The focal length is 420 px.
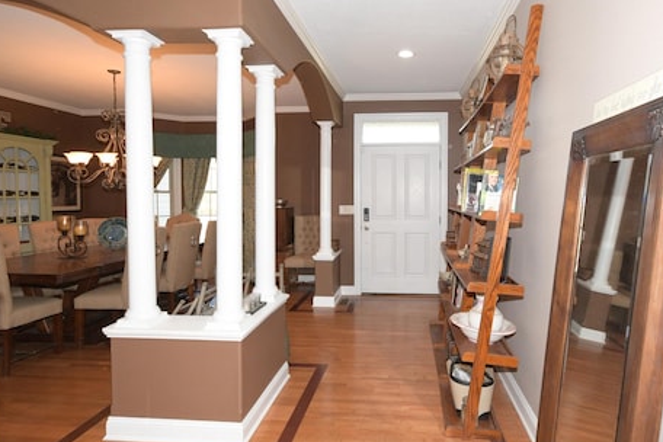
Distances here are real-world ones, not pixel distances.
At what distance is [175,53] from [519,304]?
12.1 feet

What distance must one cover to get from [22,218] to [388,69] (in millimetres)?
4879

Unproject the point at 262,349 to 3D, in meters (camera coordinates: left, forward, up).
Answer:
(0.41, 2.70, -0.79)

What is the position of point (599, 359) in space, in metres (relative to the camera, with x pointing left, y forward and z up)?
(-0.84, 1.24, -0.43)

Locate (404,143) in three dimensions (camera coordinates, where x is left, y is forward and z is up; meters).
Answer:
(-1.00, 5.44, 1.04)

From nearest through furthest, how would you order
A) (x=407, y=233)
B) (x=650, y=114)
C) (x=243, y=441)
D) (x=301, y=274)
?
(x=650, y=114) < (x=243, y=441) < (x=407, y=233) < (x=301, y=274)

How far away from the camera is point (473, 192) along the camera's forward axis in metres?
3.09

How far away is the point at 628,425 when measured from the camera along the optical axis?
1027 mm

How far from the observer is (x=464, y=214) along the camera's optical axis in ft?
10.3

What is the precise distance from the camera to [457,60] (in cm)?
394

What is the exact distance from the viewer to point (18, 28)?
371 cm

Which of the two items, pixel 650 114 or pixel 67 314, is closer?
pixel 650 114

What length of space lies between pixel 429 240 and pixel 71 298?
3.93 metres

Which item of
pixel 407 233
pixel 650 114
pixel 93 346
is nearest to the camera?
pixel 650 114

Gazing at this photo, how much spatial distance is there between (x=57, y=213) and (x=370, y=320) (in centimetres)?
507

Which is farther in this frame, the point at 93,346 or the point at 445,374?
the point at 93,346

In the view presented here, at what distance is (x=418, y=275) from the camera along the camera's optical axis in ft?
18.3

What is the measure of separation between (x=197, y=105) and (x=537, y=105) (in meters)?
5.31

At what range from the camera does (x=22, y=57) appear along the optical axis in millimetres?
4478

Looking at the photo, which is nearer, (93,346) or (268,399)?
(268,399)

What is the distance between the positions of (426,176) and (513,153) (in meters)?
3.43

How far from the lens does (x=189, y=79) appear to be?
5033 millimetres

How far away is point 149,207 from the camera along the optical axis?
245 centimetres
